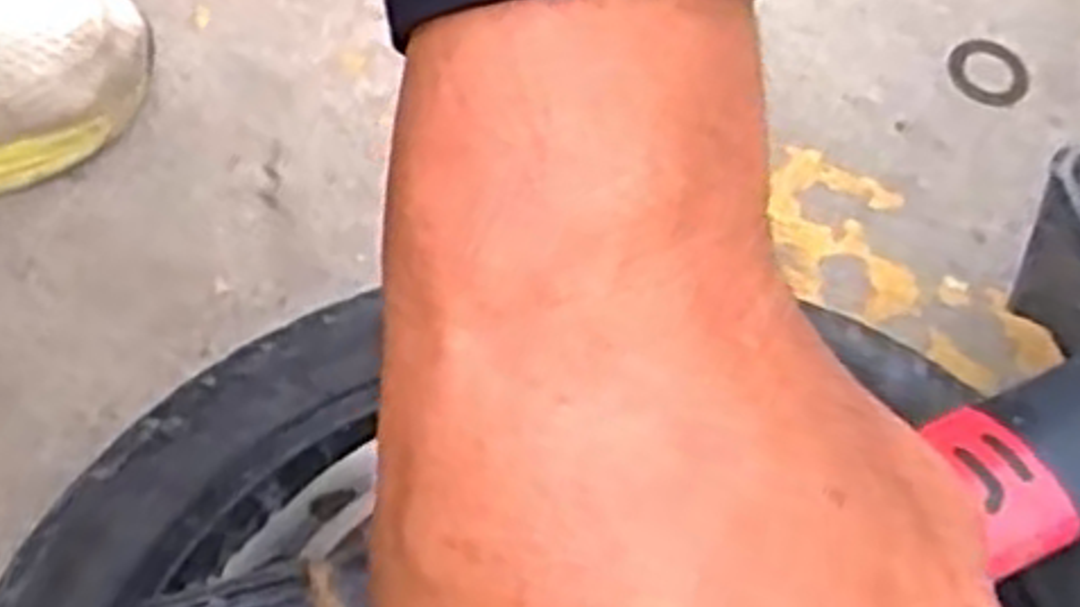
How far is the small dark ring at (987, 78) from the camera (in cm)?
64.3
